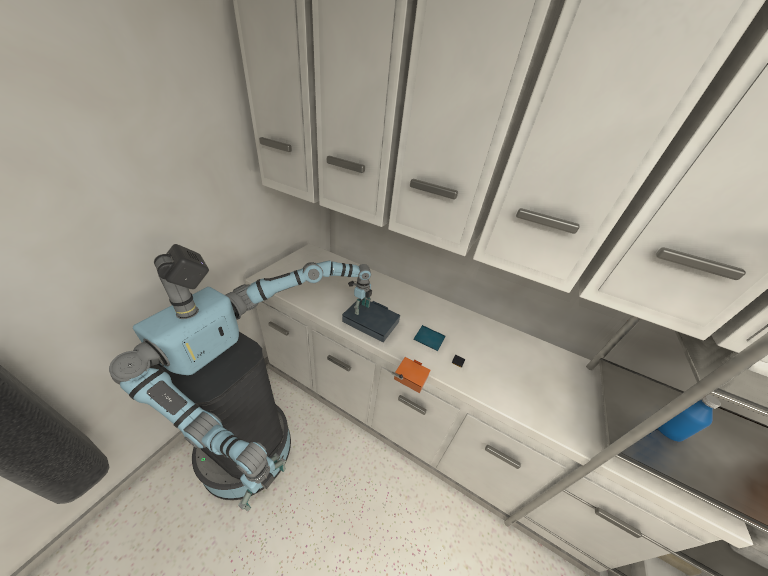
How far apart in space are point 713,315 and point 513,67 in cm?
91.0

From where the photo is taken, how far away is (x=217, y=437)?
2.727ft

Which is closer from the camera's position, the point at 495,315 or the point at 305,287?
the point at 305,287

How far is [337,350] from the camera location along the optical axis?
5.265 ft

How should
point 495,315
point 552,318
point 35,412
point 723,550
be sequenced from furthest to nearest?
point 495,315
point 552,318
point 723,550
point 35,412

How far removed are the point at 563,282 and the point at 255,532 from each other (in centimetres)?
193.0

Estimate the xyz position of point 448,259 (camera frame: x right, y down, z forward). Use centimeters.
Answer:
(45.4, -20.1, 195.4)

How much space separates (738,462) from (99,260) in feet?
8.395

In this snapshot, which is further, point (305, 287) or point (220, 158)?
point (305, 287)

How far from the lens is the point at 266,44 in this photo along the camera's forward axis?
3.482ft

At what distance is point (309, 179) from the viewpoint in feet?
4.256

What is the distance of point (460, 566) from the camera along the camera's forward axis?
4.789 feet

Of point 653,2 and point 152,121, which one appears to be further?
point 152,121

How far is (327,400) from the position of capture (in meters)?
2.034

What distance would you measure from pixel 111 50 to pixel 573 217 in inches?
62.21

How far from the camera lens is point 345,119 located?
105.6 cm

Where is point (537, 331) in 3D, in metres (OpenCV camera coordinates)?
(1.048, 0.297, 1.895)

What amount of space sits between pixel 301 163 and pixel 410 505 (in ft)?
6.451

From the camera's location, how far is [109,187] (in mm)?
1033

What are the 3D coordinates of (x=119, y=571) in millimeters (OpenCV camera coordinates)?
(-1257, 1347, 1319)

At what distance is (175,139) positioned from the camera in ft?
3.794

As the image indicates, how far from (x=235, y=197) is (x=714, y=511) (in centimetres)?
240.5

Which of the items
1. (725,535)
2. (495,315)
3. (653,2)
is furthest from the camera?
(495,315)
